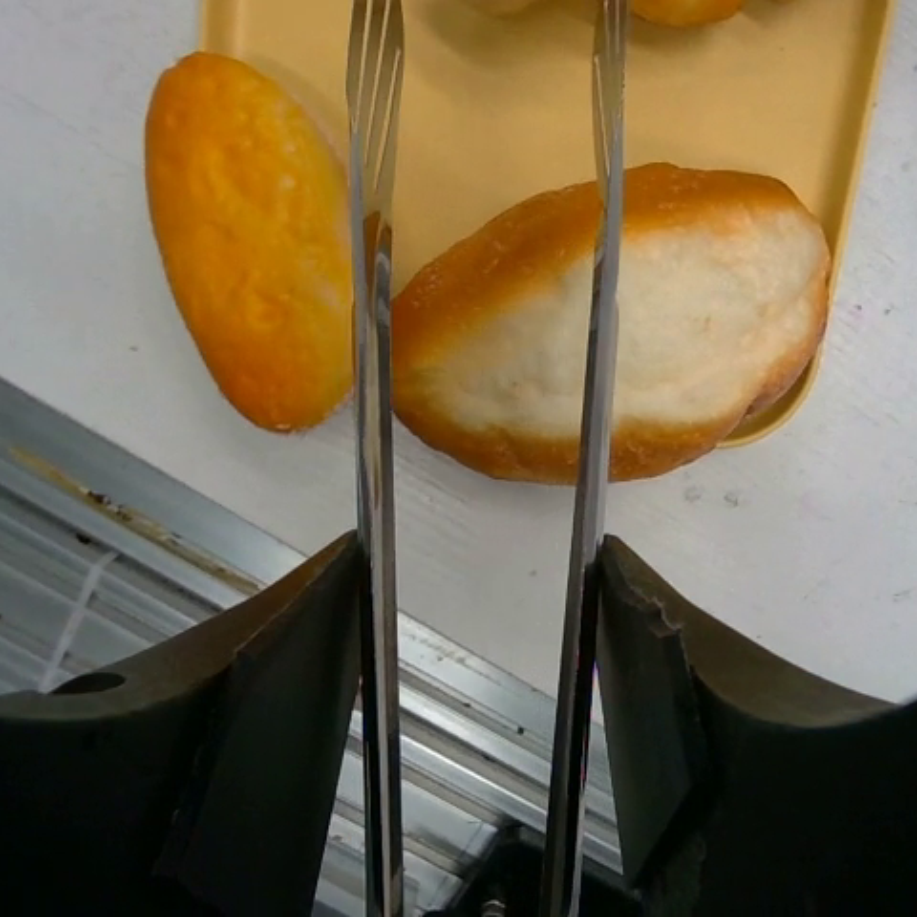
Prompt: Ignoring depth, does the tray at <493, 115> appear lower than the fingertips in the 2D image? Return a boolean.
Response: False

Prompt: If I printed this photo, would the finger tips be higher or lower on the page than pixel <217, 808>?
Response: Higher

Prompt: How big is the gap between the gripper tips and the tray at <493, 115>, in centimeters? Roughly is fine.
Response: 17 centimeters

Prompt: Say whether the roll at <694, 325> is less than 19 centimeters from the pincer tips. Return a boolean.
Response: True

